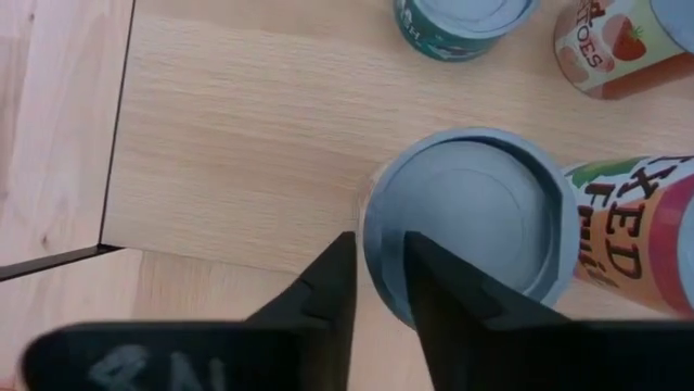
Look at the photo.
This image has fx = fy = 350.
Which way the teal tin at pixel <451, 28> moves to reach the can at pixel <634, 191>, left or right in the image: right.
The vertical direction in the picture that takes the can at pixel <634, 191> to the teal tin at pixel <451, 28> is up.
